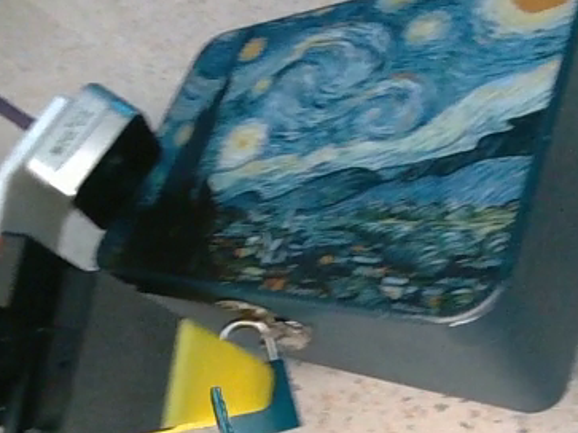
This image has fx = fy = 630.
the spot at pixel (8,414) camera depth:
19.1 centimeters
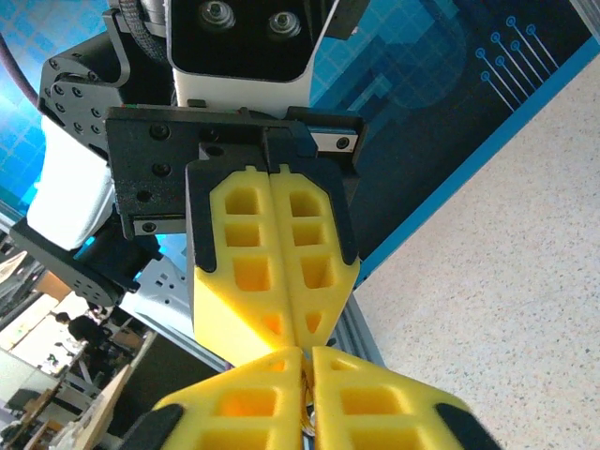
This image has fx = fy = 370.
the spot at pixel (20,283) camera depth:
350.4 centimeters
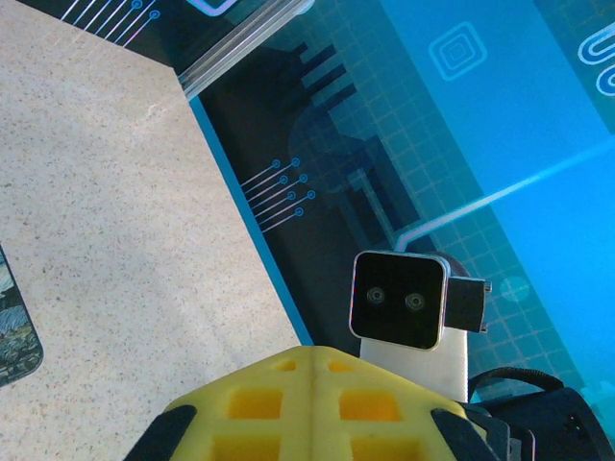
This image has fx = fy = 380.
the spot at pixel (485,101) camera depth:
61.2 centimeters
